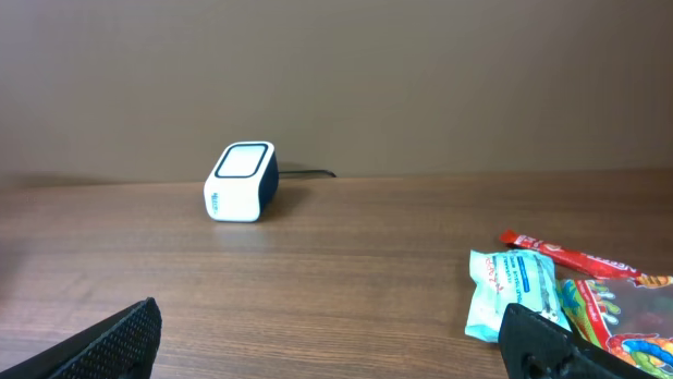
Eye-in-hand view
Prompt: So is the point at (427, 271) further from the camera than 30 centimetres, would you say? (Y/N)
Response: Y.

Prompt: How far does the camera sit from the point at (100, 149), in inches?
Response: It's roughly 27.4 inches from the lens.

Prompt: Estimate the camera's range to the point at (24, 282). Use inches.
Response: 17.4 inches, roughly.

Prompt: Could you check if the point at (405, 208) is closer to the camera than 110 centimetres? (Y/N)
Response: Y.

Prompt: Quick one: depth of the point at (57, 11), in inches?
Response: Approximately 23.0 inches.

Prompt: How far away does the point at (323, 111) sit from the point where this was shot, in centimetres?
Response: Looks like 59.6 centimetres.

